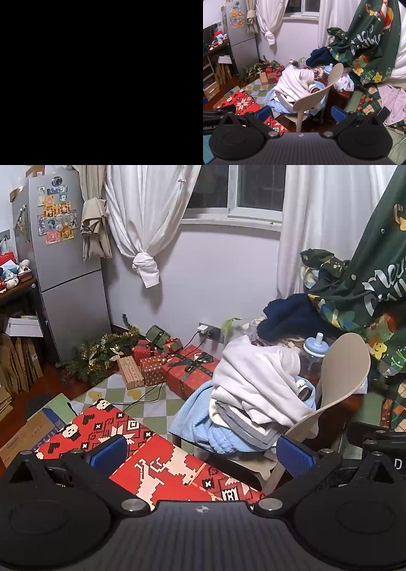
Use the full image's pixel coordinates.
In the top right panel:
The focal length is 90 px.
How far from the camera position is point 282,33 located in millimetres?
1086

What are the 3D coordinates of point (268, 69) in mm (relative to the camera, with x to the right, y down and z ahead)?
(-539, -238, 1416)

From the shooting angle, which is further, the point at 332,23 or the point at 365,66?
the point at 332,23

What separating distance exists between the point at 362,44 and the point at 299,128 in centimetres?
60.1

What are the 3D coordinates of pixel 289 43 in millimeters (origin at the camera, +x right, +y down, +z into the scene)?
(-165, -529, 1108)

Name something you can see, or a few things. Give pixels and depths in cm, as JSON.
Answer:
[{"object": "beige chair", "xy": [316, 93], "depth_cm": 29.9}]

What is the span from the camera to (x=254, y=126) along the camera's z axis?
0.207ft

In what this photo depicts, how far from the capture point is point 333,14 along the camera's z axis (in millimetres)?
605

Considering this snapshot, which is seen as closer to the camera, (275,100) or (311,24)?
(275,100)

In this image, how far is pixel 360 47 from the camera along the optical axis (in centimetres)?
46.6

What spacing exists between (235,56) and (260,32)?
0.578m

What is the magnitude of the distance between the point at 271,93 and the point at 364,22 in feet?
2.499

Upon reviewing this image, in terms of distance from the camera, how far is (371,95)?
19.75 inches

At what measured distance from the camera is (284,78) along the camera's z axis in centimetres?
47.8

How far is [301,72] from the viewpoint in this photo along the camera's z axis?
46.2cm

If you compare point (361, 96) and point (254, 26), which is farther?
point (254, 26)

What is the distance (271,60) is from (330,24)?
1199 mm

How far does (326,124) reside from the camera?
101.0 centimetres
